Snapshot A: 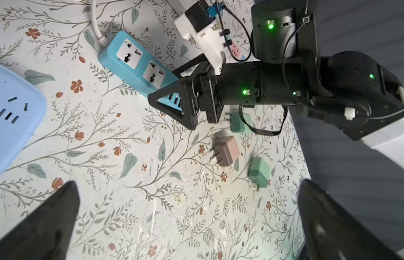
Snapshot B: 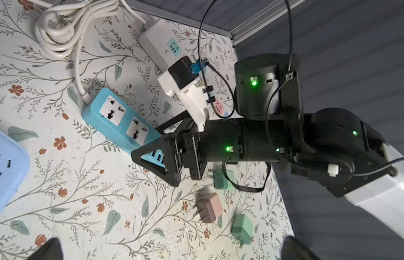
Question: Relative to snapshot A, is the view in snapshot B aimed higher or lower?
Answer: Higher

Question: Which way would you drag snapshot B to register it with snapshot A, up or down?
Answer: Up

